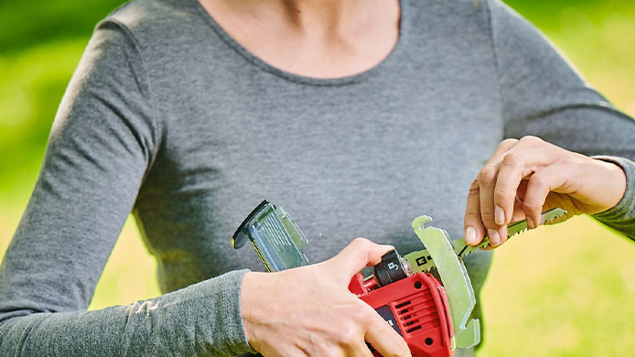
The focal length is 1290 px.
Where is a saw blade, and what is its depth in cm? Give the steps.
Position in the image: (468, 248)
Edge pixels: (409, 265), (566, 212)
Apparent span = √((566 - 409)² + (265 - 212)²) = 166 px
True span ≈ 12.9 cm
Depth = focal length × true span / apparent span = 1290 × 12.9 / 166 = 100.2 cm
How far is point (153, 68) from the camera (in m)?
1.06
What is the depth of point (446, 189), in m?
1.10
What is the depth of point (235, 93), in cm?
108.2
